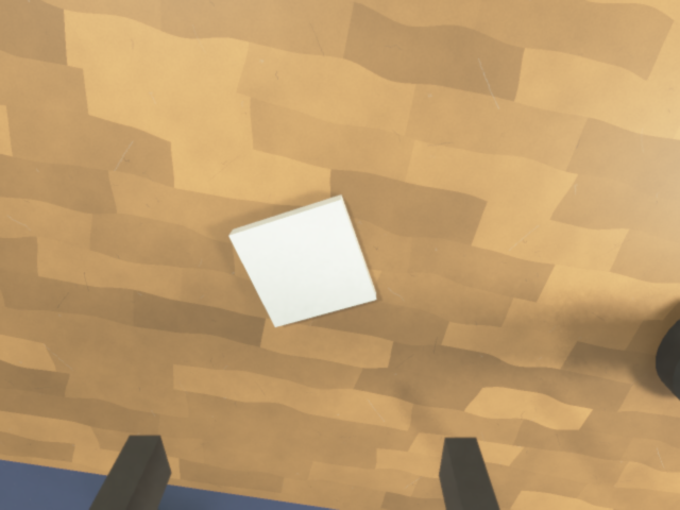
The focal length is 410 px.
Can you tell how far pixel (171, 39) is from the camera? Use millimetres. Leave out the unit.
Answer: 194
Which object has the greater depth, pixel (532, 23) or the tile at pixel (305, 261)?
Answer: tile at pixel (305, 261)
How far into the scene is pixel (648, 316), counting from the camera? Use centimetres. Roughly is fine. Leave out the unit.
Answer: 26
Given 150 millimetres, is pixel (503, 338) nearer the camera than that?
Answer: no
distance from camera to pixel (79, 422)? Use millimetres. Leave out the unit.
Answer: 314
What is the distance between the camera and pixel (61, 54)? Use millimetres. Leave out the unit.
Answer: 198
